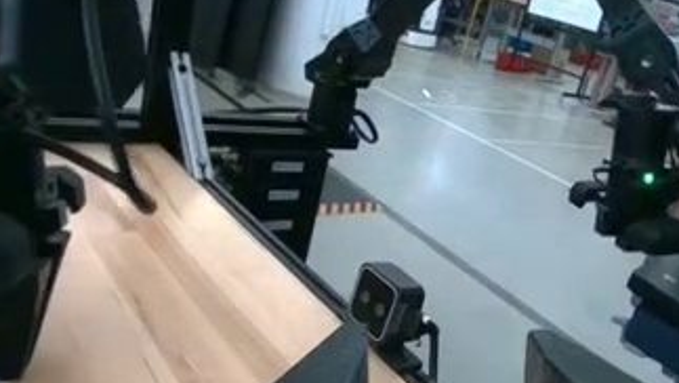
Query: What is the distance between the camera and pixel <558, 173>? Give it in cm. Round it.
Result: Close to 329 centimeters.
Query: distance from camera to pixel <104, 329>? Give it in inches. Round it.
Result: Around 15 inches.
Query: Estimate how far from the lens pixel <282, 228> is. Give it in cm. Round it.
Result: Its depth is about 94 centimeters.
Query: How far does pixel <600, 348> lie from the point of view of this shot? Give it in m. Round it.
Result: The camera is 1.95 meters from pixel <600, 348>.
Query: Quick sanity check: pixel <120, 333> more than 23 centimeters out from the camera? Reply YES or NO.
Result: YES
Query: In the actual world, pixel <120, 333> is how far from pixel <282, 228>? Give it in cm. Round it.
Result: They're about 56 centimeters apart.
